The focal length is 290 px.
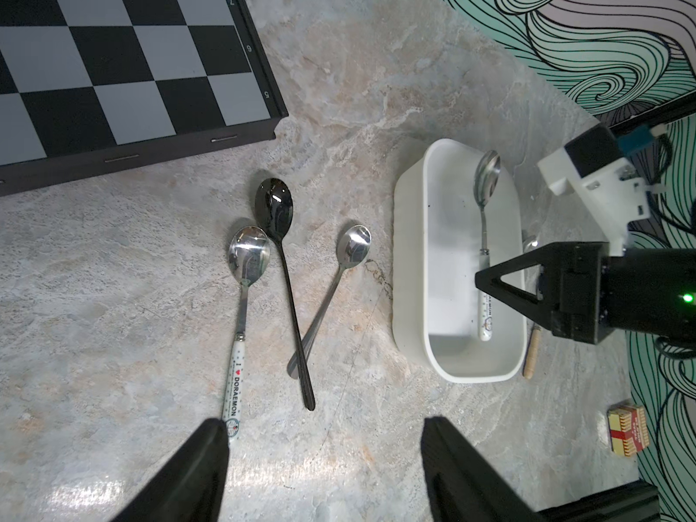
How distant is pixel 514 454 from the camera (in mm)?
417

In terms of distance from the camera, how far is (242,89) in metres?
0.245

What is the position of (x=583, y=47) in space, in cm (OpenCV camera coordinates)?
(43.5, -37.3, 58.9)

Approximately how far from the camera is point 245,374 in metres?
0.256

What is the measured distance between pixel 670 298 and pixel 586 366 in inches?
16.27

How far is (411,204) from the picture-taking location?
32.8 cm

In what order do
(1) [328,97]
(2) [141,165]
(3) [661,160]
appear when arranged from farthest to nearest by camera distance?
(3) [661,160] > (1) [328,97] > (2) [141,165]

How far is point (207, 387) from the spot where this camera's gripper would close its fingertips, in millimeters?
190

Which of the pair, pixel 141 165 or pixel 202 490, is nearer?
pixel 202 490

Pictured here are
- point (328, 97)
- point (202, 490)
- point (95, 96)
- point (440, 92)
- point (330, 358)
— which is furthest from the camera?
point (440, 92)

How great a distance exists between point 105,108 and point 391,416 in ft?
1.197

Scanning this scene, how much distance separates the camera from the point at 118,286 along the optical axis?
21.5cm

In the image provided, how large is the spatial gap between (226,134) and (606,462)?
2.444ft

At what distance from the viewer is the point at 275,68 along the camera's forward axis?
311mm

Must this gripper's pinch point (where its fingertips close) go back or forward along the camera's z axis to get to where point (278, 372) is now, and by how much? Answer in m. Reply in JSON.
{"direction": "forward", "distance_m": 0.177}

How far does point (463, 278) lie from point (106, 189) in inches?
15.99

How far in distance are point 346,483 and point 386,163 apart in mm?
337

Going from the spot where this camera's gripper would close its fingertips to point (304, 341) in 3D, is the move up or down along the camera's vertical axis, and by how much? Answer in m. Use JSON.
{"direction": "down", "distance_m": 0.024}

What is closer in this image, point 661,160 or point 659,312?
point 659,312

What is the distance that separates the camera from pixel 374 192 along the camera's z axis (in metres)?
0.357

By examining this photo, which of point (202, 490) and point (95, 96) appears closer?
point (202, 490)

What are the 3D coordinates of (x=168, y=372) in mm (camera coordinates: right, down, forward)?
(-146, 85, 225)

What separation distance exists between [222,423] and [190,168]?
0.762 ft

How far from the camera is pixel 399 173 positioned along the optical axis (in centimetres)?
38.1

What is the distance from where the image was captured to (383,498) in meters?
0.308

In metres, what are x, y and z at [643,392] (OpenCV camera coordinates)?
(0.581, 0.243, 0.622)

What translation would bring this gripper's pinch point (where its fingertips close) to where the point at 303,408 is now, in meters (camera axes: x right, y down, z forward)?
(-0.037, 0.082, 0.185)
